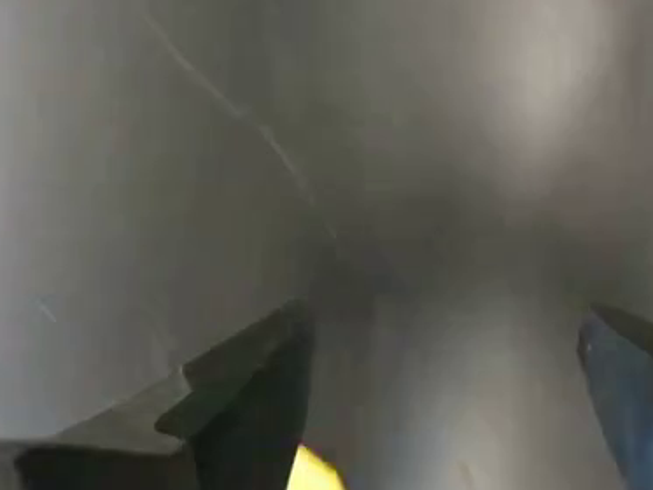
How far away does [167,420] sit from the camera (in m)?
0.07

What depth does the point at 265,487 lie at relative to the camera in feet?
0.27

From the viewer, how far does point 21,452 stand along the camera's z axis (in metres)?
0.04

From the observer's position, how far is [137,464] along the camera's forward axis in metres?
0.05

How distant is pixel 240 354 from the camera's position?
0.08 metres

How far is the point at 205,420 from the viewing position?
0.06m

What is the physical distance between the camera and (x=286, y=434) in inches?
3.57

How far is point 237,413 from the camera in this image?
0.233 feet

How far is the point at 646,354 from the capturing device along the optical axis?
77 millimetres
